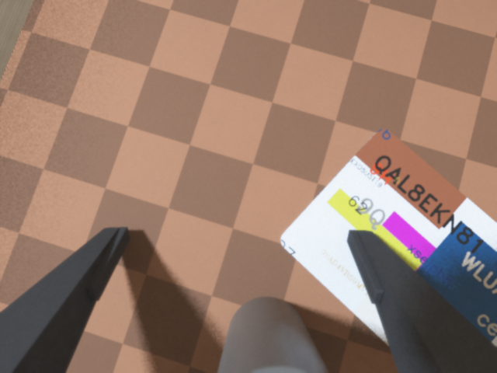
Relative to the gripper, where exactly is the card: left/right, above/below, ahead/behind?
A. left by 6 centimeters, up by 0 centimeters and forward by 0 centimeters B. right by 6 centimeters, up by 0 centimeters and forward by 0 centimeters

B

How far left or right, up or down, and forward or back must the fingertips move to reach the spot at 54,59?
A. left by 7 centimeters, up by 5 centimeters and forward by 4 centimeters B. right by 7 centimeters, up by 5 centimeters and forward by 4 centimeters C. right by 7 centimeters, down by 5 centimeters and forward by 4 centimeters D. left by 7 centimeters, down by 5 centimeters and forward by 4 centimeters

A

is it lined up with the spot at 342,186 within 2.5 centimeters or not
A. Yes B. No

B

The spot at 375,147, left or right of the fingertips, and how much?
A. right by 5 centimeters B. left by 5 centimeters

A

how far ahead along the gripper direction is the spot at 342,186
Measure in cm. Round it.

1 centimeter

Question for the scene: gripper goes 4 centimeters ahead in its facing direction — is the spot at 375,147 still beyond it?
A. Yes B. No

B

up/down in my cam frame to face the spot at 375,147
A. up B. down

A

